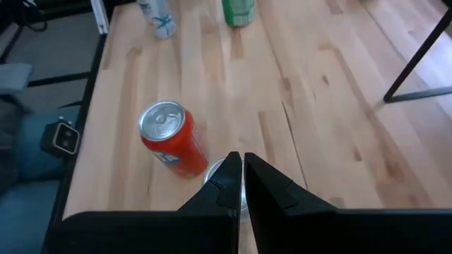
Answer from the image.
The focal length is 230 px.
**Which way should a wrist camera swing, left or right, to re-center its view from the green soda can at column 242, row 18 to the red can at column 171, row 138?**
Left.

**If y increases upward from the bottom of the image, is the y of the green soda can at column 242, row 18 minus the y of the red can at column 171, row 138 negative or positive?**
Positive.

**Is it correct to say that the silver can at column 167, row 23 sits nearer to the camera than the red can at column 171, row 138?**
No.

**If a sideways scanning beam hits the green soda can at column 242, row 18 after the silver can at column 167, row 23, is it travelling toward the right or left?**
Right.

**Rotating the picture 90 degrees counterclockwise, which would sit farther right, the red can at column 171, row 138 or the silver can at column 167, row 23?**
The red can.

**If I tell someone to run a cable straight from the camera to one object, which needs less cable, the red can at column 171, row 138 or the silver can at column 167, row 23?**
The red can.

